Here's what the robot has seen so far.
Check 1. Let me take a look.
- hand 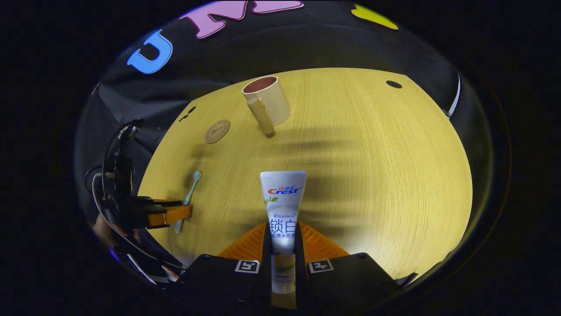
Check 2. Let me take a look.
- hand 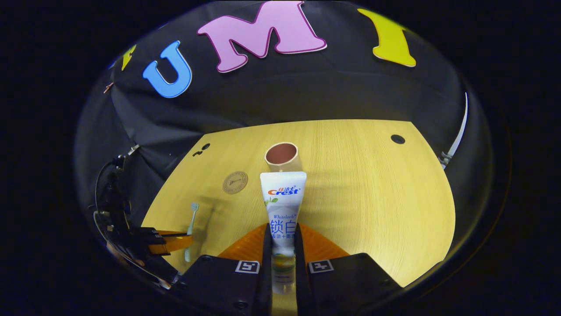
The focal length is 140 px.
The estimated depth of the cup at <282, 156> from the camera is 36.1 cm.
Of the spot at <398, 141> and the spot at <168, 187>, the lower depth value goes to the spot at <398, 141>.
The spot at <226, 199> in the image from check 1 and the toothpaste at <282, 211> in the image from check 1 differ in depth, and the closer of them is the toothpaste at <282, 211> in the image from check 1.
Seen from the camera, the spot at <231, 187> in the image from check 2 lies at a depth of 41.1 cm.
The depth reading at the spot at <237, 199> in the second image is 37.3 cm.
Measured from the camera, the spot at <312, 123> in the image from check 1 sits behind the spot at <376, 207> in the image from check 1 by 11.5 cm.
